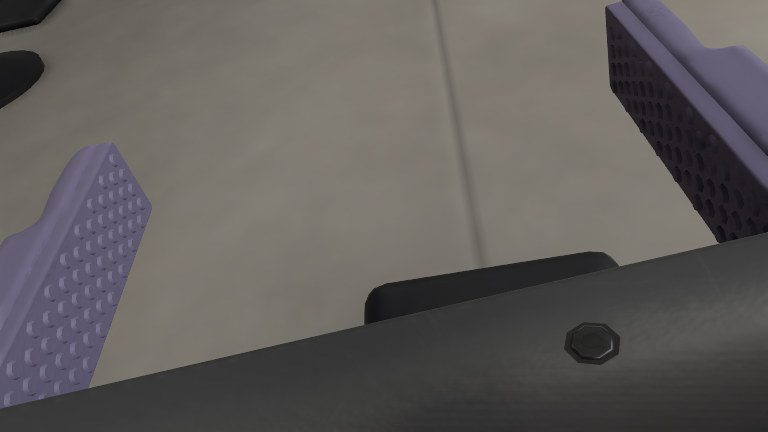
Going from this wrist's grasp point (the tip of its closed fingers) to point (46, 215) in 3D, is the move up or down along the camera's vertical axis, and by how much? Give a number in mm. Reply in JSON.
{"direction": "down", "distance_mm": 23}

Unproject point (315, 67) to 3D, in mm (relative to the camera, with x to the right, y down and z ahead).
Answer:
(-66, -142, 642)

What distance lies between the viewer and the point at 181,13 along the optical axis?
2.747 feet

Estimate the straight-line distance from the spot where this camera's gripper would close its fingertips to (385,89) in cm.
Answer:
43.8

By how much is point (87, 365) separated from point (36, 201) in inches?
19.73

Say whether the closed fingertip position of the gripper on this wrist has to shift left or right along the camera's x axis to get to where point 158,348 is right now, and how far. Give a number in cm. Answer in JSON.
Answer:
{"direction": "left", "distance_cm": 12.9}

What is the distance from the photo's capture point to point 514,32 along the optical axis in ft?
2.003

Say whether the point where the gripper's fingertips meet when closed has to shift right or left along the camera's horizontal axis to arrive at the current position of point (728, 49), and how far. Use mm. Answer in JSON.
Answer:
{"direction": "right", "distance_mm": 63}

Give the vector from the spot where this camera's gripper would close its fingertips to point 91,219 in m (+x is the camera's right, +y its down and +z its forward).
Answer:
(-0.053, 0.024, -0.017)

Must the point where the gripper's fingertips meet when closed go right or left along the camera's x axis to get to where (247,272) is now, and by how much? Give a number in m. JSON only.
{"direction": "left", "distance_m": 0.083}

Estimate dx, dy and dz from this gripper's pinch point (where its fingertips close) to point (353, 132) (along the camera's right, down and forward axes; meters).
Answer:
(-0.019, -0.044, 0.387)

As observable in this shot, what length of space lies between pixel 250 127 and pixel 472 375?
1.776 feet

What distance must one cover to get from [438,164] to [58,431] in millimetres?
423

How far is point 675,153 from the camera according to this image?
4.54 inches

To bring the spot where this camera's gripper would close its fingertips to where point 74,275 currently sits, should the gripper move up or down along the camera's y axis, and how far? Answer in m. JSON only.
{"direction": "down", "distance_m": 0.034}

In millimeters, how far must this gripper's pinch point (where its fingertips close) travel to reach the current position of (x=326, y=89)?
464

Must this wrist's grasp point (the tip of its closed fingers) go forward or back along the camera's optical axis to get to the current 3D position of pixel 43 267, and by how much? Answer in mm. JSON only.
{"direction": "back", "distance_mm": 33}

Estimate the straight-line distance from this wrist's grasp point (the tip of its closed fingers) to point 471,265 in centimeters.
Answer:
25.8

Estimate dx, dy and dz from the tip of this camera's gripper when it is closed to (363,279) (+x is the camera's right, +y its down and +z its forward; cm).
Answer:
(-0.7, 6.2, 25.6)

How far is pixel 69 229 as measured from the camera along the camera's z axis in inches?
4.97
